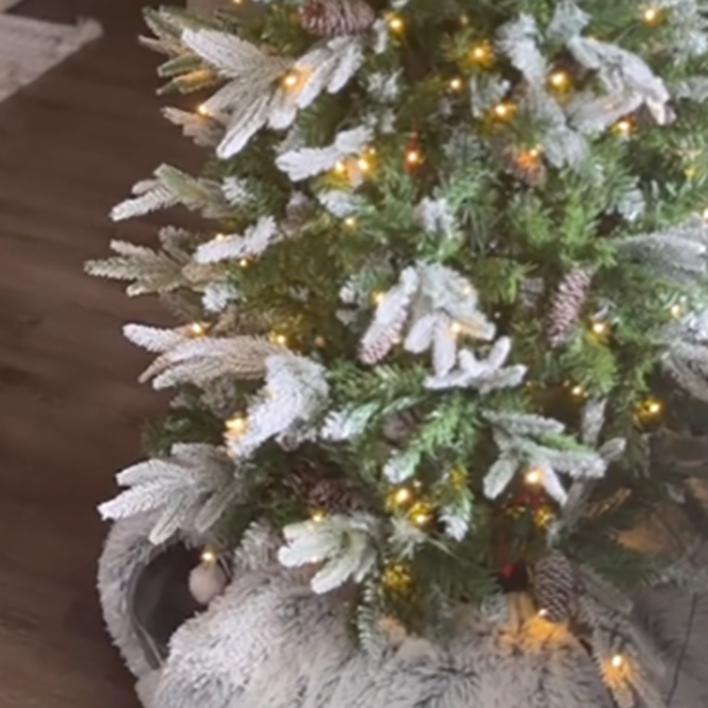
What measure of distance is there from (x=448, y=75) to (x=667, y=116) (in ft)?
0.63

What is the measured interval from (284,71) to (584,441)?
1.43ft

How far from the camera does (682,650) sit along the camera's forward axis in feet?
5.71

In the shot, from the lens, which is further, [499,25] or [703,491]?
[703,491]

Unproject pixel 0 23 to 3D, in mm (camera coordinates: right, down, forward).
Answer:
(-713, -668, 3662)

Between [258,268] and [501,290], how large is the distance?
24 centimetres

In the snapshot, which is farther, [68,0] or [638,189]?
[68,0]

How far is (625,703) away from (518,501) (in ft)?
0.68

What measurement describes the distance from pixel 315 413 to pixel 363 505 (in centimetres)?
13

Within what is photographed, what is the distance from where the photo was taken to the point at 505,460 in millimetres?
1621

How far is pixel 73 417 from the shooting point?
244 centimetres

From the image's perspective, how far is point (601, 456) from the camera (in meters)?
1.68

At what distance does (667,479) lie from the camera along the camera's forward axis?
179cm

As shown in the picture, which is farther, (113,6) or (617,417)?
(113,6)

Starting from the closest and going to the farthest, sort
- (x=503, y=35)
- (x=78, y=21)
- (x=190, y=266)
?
1. (x=503, y=35)
2. (x=190, y=266)
3. (x=78, y=21)

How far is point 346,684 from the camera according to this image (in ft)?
5.64

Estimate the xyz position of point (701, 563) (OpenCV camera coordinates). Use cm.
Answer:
(34, 20, 178)

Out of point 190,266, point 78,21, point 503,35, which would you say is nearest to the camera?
point 503,35

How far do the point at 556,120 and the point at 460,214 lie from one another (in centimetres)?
13

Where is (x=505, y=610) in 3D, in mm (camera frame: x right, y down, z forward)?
(143, 243, 1739)

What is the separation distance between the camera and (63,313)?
2.69 metres

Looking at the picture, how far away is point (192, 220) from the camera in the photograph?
9.84 feet

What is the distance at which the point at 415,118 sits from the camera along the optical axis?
5.18 ft
